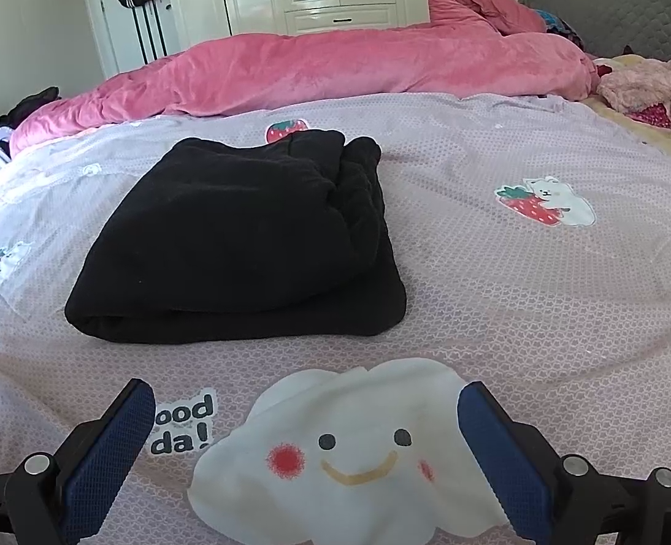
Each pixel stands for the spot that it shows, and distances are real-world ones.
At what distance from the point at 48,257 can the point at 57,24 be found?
10.442ft

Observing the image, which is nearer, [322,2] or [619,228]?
[619,228]

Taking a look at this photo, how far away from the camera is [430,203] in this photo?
304 mm

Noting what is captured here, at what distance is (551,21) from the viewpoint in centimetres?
103.6

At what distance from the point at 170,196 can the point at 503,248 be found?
0.23 meters

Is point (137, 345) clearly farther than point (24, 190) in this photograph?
No

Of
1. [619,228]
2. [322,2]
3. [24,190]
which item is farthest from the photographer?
[322,2]

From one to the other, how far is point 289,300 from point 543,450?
0.14 metres

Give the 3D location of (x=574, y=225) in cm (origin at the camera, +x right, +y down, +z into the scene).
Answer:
(20.0, -4.0, 26.6)

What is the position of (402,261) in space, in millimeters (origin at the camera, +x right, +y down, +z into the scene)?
(43, -7, 239)

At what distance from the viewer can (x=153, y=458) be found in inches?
5.85

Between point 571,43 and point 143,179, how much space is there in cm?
97.4

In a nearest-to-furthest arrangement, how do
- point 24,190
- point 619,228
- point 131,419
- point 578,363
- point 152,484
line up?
1. point 131,419
2. point 152,484
3. point 578,363
4. point 619,228
5. point 24,190

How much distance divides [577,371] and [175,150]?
0.38 m

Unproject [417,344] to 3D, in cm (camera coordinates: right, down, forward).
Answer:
(4.2, 3.6, 18.5)

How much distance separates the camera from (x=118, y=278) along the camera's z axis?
0.20 m

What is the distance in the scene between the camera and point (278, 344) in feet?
0.65

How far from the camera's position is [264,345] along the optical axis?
19.7cm

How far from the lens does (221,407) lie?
171mm

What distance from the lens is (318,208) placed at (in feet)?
0.61

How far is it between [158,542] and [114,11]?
3.85 metres

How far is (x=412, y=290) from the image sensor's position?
0.699ft

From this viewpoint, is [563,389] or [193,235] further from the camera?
[193,235]
